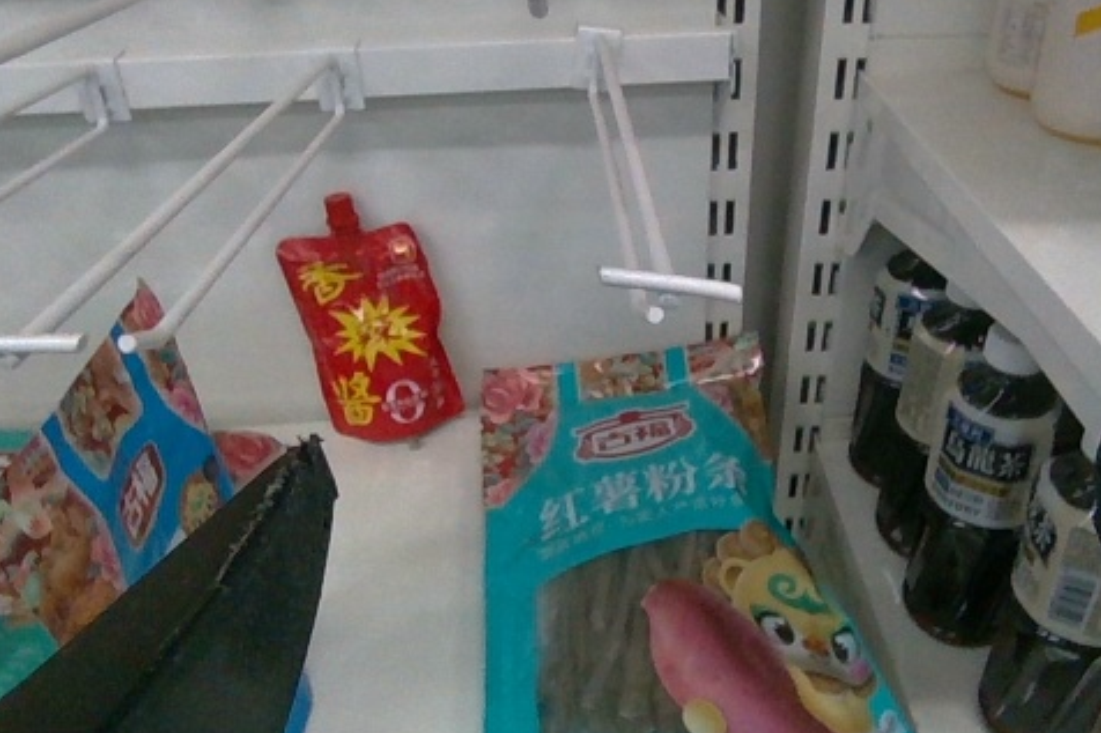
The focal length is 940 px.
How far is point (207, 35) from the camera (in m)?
0.52
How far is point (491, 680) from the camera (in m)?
0.46
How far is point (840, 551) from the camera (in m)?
0.66
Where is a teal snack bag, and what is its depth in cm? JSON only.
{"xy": [662, 623], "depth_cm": 45.6}
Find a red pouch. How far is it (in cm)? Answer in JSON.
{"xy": [368, 320], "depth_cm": 61.6}
